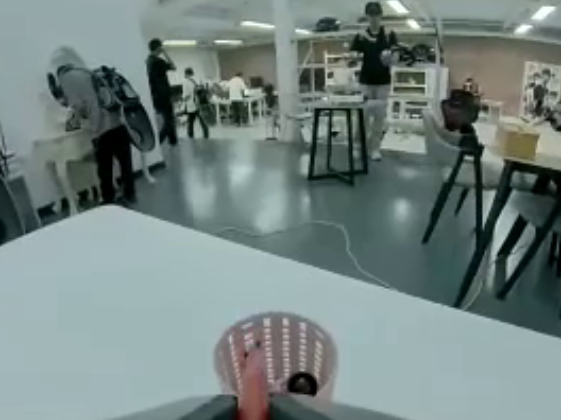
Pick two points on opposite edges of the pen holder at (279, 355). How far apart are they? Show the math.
Actual size ≈ 8.7 cm
Opposite edges: (215, 351), (336, 356)
Size in the image = √((336 - 215)² + (356 - 351)²) = 121 px
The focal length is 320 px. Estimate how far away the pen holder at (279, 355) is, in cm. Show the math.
Depth = focal length · actual size / size in the image = 320 · 8.7 / 121 = 23.0 cm
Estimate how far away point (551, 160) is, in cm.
96.9
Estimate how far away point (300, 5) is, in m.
4.37
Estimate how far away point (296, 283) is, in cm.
45.1
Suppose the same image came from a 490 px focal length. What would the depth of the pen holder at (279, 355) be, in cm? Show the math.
Depth = focal length · actual size / size in the image = 490 · 8.7 / 121 = 35.2 cm
